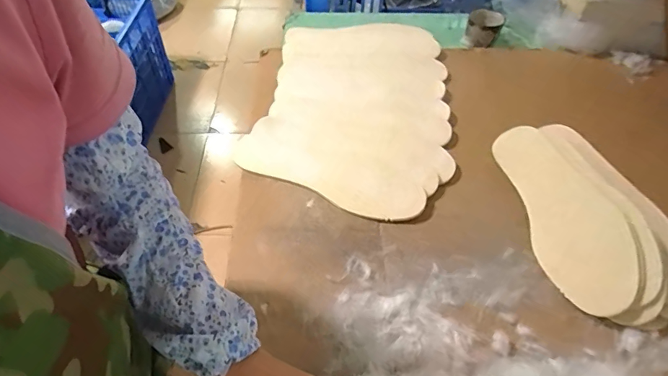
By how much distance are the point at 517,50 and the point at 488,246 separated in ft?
1.569

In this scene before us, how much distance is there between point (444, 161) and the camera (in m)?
0.623

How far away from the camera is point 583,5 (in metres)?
0.827

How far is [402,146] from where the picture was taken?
2.096ft

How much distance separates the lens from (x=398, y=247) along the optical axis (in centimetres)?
54.4

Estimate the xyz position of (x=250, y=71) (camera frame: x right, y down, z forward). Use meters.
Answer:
(-0.391, -0.540, 2.049)

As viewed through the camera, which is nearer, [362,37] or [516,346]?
[516,346]

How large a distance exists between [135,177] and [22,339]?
0.589ft

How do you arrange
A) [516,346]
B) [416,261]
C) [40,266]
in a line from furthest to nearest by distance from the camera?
[416,261], [516,346], [40,266]

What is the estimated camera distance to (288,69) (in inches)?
30.50

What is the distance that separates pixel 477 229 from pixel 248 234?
0.289 meters

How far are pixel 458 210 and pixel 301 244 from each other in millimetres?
213

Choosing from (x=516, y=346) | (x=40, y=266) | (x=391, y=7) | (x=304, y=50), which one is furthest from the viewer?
(x=391, y=7)

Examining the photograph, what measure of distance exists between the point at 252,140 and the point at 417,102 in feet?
0.876

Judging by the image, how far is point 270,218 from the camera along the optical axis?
56.5 centimetres

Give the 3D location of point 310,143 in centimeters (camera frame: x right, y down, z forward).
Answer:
(-3.5, -6.4, 63.4)

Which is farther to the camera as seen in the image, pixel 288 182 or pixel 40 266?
pixel 288 182

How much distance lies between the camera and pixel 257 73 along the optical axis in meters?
2.024

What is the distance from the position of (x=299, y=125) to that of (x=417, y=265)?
272 millimetres

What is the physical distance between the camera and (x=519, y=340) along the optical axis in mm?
459

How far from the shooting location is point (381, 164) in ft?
1.983

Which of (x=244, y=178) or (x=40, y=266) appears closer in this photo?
(x=40, y=266)

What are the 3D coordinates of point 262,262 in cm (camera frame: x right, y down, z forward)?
(-8.6, 8.9, 51.8)
